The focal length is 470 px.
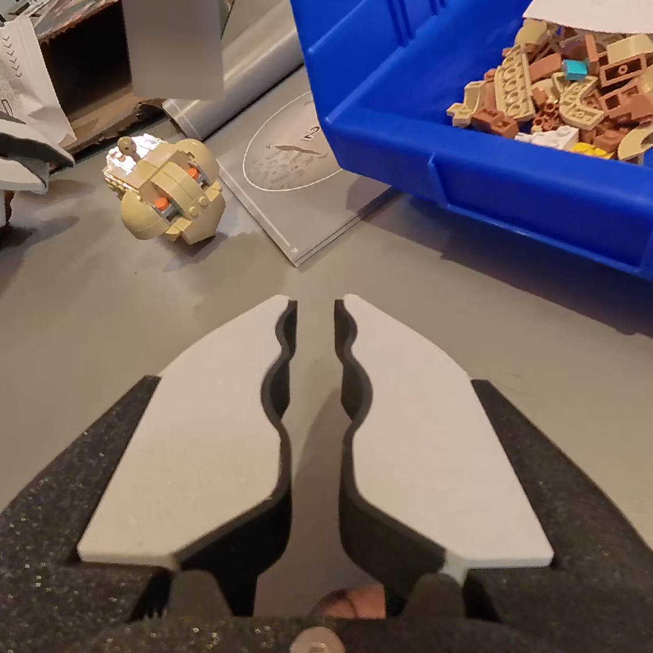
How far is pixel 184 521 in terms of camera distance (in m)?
0.066

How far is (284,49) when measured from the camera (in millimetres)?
351

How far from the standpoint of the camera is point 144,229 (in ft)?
0.862

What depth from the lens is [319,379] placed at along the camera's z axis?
20.0cm

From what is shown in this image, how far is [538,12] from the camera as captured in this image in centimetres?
21.7

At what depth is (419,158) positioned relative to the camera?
0.572 ft

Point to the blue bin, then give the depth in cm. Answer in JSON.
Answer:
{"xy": [545, 164], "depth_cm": 14.5}

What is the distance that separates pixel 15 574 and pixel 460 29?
0.853ft

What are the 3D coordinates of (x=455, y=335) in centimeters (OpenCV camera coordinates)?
(5.1, 0.4, 18.5)

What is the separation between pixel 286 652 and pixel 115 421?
0.165ft

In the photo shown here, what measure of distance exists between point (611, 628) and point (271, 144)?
31.9cm

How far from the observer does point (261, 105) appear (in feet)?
1.188

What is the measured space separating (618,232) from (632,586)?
10.5 cm

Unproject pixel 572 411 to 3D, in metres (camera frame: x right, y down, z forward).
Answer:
(0.079, 0.027, 0.152)

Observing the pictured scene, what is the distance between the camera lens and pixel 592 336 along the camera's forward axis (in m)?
0.164
